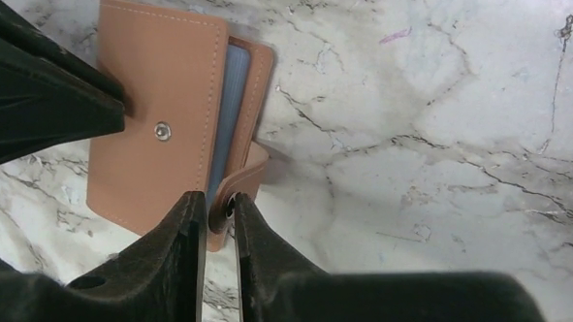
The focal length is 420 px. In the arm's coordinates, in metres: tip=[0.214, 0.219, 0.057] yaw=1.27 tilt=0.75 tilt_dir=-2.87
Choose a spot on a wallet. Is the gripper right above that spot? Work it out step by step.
Wallet: at (187, 68)
Going straight down, the gripper lands at: (255, 176)
Offset right in the image ≈ -0.027 m
Offset up in the image ≈ 0.044 m
Image right, in the arm's axes = (cos(yaw), sin(yaw)) = (cos(1.27), sin(1.27)) = (0.296, 0.955)
Image up, in the arm's axes = (-sin(yaw), cos(yaw)) = (-0.955, 0.296)
Move = offset right · image right + offset up · image up = -0.027 · (0.296, 0.955) + 0.044 · (-0.955, 0.296) = (-0.050, -0.013) m
Target = tip + move = (0.214, 0.219) + (-0.050, -0.013) = (0.164, 0.206) m
Length of the move = √((-0.050)² + (-0.013)²) = 0.052 m
Lined up (within 0.02 m)? 0.052 ≥ 0.02, so no
